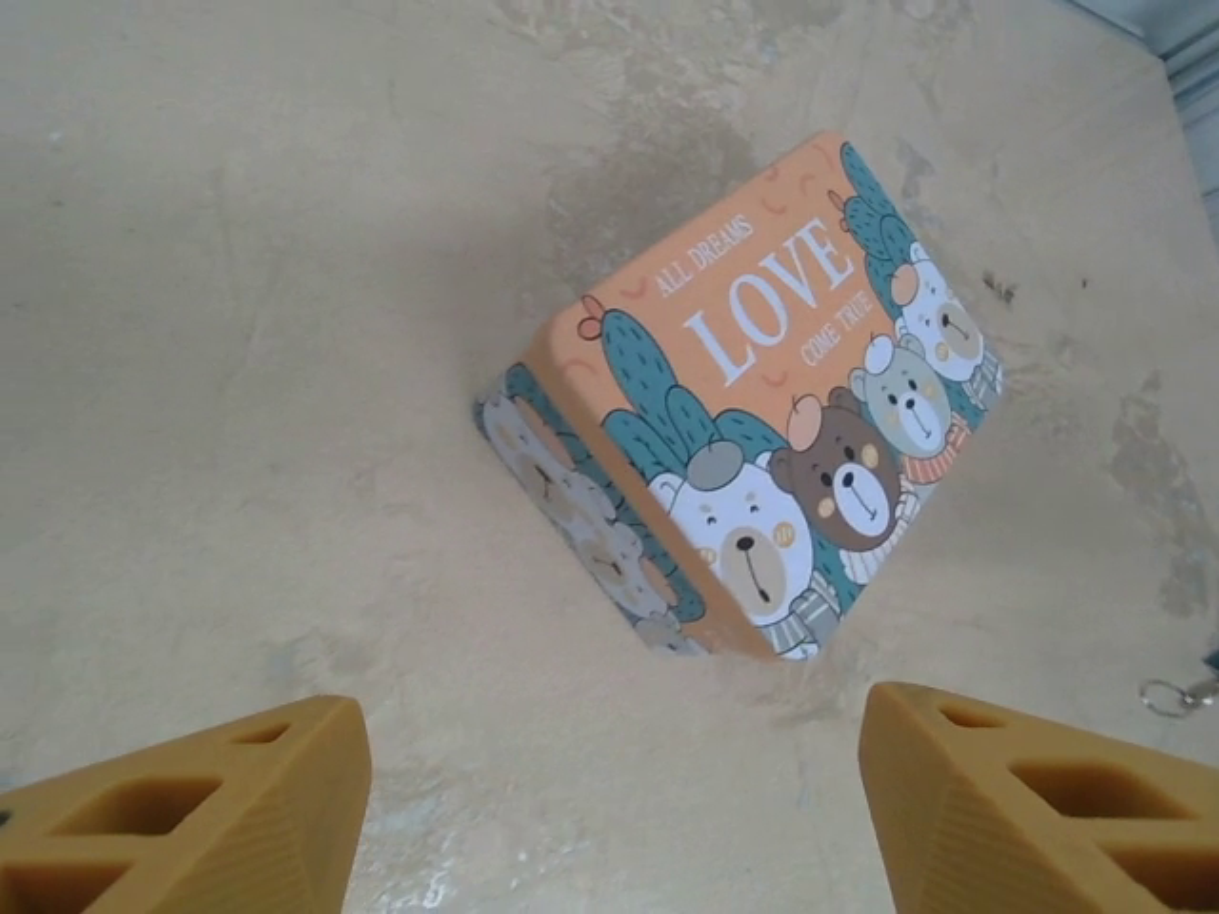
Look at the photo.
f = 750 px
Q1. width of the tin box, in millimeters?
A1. 128

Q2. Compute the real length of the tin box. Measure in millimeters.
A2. 184

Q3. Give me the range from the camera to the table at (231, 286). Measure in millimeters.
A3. 241

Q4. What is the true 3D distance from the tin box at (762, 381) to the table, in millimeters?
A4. 176

